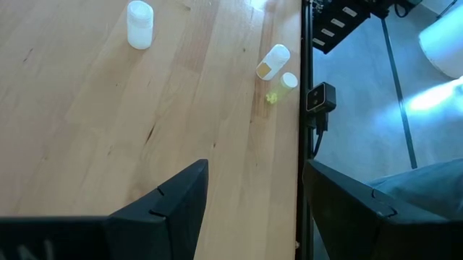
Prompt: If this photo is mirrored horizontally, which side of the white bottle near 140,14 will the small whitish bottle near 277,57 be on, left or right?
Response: Left.

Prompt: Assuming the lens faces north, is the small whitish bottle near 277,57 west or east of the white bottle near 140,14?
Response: East.

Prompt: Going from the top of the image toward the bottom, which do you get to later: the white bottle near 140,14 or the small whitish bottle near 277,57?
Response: The small whitish bottle.

